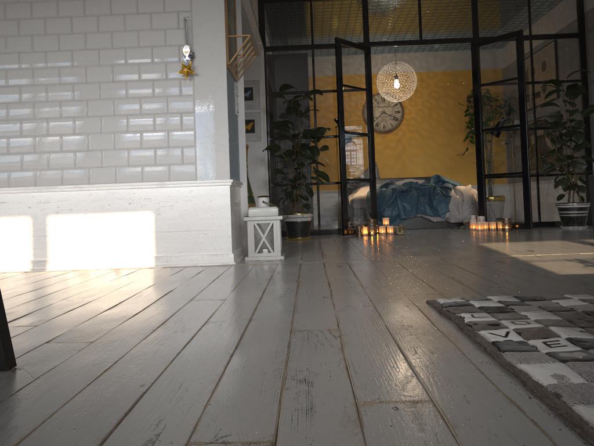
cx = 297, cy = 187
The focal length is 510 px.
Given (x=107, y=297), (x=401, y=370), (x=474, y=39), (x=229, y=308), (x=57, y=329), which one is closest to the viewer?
(x=401, y=370)

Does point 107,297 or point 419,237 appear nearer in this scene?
point 107,297

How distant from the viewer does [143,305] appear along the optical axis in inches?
87.7

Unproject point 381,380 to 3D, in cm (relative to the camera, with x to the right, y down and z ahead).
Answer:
(20, 45, 120)

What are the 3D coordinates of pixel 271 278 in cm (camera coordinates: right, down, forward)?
(-14, 50, 286)

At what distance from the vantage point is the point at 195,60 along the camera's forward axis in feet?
11.9

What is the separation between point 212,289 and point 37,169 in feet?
6.17

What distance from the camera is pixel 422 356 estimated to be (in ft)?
4.43

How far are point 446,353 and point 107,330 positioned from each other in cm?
114

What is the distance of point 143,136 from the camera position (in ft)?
11.9

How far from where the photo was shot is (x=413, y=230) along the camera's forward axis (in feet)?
21.4

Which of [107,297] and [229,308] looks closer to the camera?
[229,308]

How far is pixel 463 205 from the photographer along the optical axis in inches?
264

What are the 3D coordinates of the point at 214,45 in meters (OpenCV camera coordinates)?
(-0.58, -1.01, 3.62)

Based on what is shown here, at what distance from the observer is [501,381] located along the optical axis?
117 centimetres

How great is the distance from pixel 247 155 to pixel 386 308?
4276mm

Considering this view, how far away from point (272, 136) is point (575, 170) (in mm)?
3579

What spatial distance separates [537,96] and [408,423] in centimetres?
625

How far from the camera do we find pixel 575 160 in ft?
18.6

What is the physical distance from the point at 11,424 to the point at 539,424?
102 centimetres

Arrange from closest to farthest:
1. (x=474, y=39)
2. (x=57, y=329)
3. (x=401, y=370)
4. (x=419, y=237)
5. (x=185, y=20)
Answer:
(x=401, y=370)
(x=57, y=329)
(x=185, y=20)
(x=419, y=237)
(x=474, y=39)

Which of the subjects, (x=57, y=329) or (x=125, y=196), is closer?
(x=57, y=329)

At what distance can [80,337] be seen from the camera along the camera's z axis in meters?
1.70
